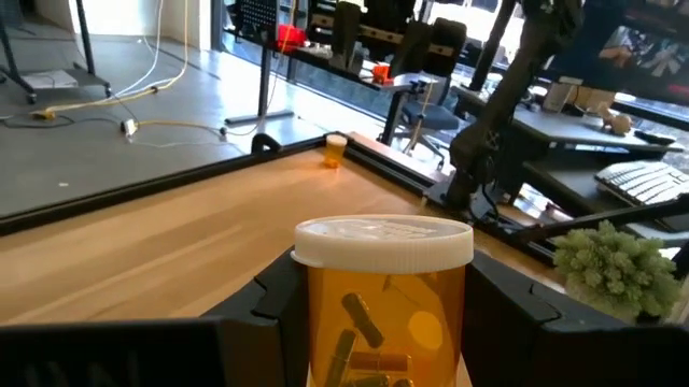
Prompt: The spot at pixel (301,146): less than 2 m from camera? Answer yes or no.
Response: yes

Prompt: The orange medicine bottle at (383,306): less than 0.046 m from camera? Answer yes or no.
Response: no

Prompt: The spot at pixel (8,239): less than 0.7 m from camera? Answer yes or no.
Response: yes

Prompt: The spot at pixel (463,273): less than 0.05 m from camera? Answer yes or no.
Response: no

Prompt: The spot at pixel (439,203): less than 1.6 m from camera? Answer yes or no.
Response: yes

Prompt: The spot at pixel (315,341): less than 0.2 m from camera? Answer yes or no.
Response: yes

